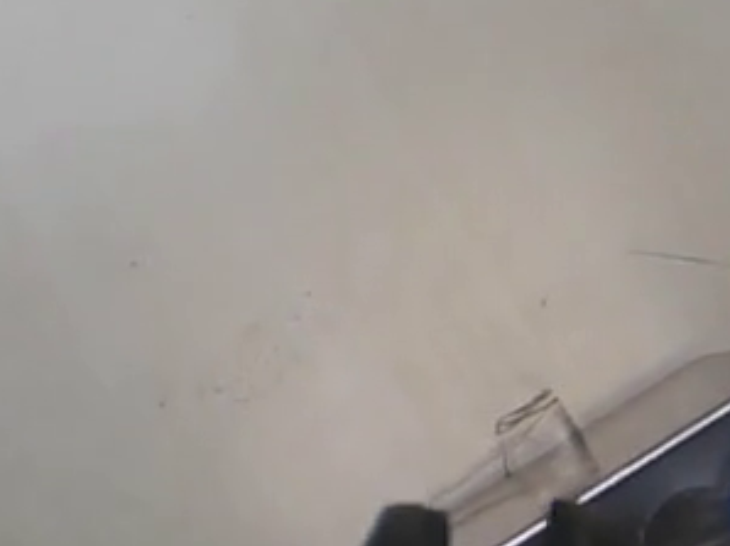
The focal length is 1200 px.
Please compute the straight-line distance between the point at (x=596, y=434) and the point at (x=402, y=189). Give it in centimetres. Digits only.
7.3
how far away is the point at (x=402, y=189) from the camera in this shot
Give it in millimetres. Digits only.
286
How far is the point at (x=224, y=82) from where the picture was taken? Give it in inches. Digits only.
11.4
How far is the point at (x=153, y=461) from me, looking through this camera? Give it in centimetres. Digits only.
27.6
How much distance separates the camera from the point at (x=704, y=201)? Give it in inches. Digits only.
11.3
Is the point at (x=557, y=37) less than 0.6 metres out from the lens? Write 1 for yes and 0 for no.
1
